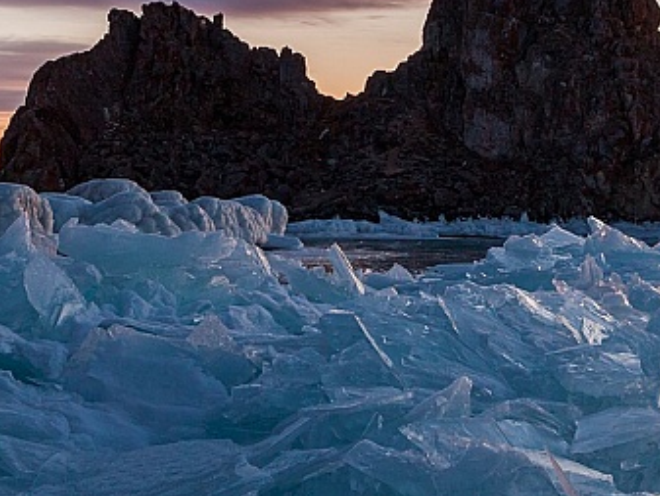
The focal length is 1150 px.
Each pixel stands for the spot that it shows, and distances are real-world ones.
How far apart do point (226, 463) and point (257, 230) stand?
20.7 m

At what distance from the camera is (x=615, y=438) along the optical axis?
7.67 ft

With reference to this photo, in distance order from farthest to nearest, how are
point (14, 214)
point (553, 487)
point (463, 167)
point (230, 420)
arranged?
point (463, 167) > point (14, 214) > point (230, 420) > point (553, 487)

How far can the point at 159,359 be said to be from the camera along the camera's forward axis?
276 centimetres

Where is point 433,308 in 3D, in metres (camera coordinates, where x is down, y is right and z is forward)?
(0.16, 0.28, 3.11)

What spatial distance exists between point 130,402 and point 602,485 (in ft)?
3.61

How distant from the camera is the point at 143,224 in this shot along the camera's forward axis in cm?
1659

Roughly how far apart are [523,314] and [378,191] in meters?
71.4

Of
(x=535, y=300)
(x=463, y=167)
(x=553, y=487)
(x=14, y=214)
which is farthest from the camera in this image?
(x=463, y=167)

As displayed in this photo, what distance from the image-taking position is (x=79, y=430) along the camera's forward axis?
99.4 inches

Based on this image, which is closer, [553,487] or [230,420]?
[553,487]

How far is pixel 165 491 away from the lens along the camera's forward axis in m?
2.12

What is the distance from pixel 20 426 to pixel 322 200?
70.6 meters

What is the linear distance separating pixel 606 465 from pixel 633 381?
501 mm

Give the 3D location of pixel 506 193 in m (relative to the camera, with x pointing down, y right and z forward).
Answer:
(-3.68, 11.69, 76.71)

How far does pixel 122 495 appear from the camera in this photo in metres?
2.14

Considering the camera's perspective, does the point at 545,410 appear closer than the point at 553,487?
No

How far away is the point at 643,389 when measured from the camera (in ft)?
9.29

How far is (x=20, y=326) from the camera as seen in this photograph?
311 centimetres

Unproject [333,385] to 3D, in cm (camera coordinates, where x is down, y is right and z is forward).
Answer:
(30, 1, 253)

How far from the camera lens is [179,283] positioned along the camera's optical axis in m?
3.97

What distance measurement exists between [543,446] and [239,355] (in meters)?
0.81

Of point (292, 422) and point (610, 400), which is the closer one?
point (292, 422)
